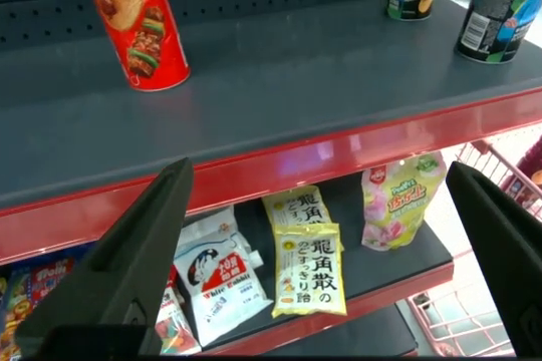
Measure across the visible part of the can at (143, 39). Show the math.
Actual size ~ 6.0 cm
Opposite edges: (116, 49), (176, 29)
Apparent size = sqrt((176 - 116)**2 + (49 - 29)**2) = 63 px
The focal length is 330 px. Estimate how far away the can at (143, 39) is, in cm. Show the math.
Distance from the camera = focal length * actual size / apparent size = 330 * 6.0 / 63 = 31.4 cm
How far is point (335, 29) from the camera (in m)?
0.447
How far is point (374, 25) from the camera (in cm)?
45.6
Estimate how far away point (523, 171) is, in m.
0.597
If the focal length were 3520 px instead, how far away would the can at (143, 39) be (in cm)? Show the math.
Distance from the camera = focal length * actual size / apparent size = 3520 * 6.0 / 63 = 335.2 cm
